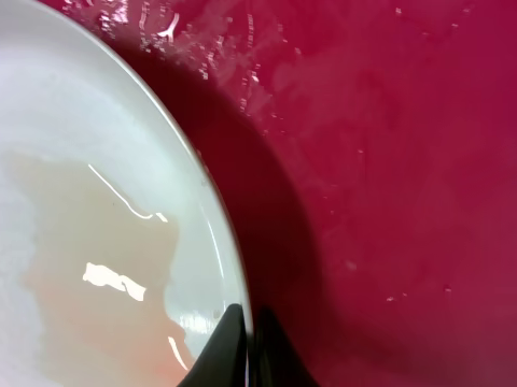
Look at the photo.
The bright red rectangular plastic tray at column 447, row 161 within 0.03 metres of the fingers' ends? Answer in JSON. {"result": false}
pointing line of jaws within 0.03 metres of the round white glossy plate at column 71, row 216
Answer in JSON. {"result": false}
